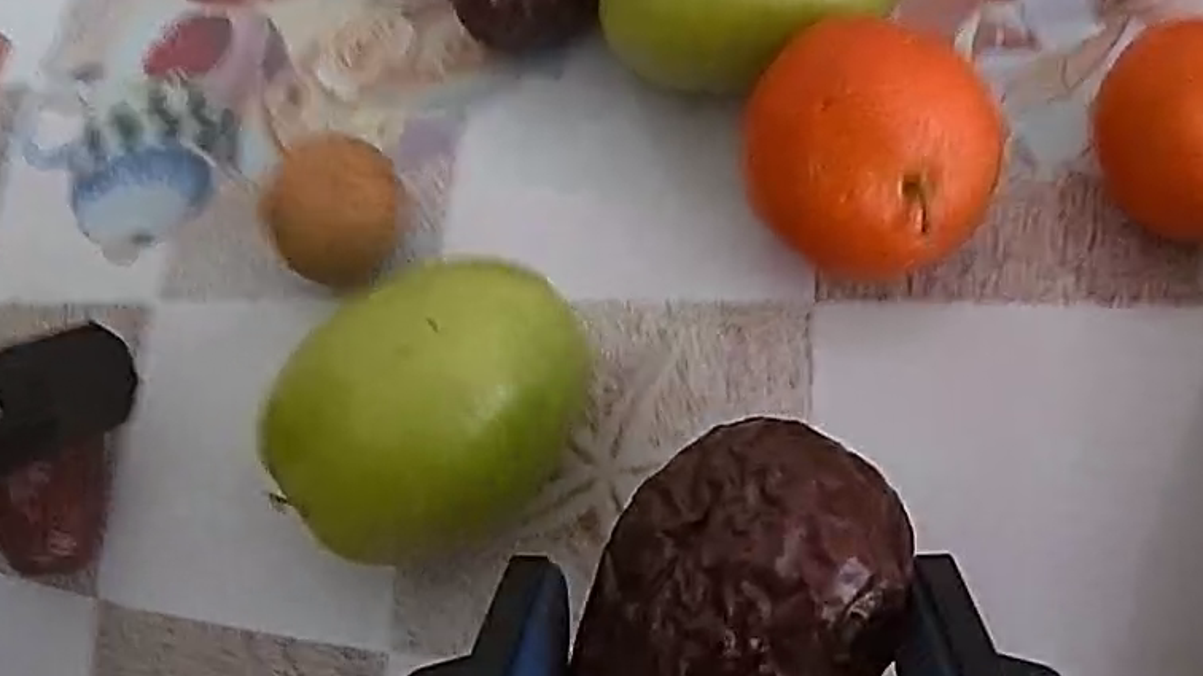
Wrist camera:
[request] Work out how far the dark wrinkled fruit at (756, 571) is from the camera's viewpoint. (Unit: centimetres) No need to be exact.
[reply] 10cm.
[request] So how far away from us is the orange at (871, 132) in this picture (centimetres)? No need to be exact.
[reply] 13cm.
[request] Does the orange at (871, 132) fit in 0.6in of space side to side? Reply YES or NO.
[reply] NO.
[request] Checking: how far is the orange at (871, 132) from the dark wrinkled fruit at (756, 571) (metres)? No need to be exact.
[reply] 0.06m.
